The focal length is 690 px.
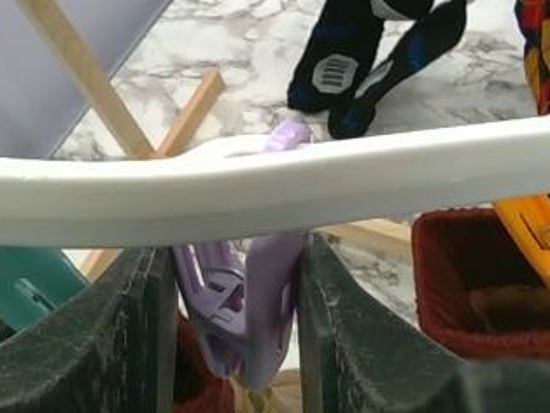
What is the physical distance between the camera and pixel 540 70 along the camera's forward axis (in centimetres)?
44.9

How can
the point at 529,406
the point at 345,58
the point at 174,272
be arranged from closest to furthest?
the point at 529,406 < the point at 174,272 < the point at 345,58

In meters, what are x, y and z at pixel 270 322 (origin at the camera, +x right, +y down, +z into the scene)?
(-0.001, 0.023, 0.141)

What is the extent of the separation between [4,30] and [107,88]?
218 mm

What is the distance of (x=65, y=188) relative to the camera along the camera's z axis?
0.314ft

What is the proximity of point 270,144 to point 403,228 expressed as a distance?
0.47 metres

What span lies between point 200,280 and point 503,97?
583 mm

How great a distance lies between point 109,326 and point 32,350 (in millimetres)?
11

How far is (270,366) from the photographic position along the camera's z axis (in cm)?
15.1

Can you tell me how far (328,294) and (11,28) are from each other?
74.1cm

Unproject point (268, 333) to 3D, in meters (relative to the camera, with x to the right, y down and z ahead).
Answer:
(-0.001, 0.026, 0.143)

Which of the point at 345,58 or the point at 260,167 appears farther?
the point at 345,58

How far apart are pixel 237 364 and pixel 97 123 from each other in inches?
27.03

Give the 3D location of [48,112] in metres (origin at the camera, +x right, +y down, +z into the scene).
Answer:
(-0.278, -0.115, 0.829)

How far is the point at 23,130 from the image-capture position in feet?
2.63

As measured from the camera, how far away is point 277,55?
772 millimetres

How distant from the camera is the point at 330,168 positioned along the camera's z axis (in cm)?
10.4

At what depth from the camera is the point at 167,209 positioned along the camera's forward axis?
10.0 cm

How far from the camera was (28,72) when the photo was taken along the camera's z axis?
2.577 feet

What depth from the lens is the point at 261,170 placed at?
101 millimetres

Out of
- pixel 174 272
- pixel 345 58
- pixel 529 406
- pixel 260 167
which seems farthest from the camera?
pixel 345 58

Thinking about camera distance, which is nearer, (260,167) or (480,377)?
(480,377)

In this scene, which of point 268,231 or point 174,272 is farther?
point 174,272
